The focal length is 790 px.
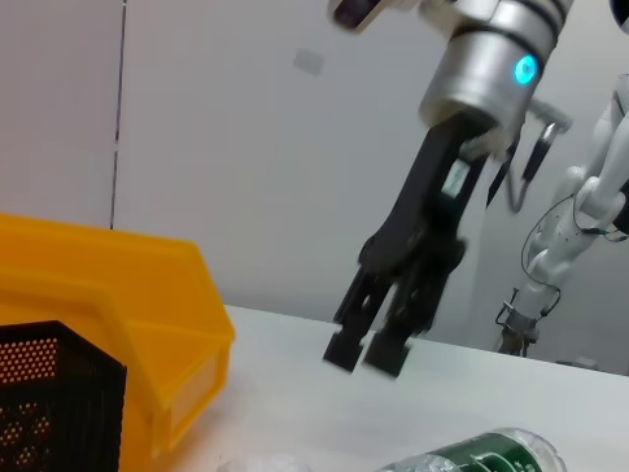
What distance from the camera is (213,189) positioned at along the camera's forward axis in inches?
34.09

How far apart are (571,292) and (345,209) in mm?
1722

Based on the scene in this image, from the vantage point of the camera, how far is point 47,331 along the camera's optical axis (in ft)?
1.243

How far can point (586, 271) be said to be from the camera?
7.789 feet

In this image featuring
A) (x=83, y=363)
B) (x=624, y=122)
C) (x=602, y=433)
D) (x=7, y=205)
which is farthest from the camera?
(x=624, y=122)

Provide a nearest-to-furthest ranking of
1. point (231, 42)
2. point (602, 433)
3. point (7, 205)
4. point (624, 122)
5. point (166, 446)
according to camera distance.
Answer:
point (166, 446) < point (602, 433) < point (7, 205) < point (231, 42) < point (624, 122)

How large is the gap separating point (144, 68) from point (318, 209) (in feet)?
0.783

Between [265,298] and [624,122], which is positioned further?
[624,122]

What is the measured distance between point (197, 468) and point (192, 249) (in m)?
0.145

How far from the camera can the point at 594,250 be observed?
2363mm

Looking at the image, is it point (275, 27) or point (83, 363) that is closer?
point (83, 363)

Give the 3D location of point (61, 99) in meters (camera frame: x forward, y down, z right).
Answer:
(0.764, -0.130, -0.240)

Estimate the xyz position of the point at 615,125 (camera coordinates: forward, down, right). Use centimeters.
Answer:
(201.1, -28.1, 76.2)

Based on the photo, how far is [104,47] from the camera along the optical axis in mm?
829

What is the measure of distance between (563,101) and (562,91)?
0.100 feet

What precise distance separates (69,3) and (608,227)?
4.917 feet

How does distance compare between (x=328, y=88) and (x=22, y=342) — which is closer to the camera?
(x=22, y=342)

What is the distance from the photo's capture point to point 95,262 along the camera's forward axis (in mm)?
548

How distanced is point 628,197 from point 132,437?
1.756 meters

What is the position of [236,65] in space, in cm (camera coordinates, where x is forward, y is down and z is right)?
(84.2, -18.0, -8.2)

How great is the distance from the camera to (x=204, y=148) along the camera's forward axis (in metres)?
0.860

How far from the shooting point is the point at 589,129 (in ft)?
7.682

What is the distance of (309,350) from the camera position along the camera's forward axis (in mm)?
725
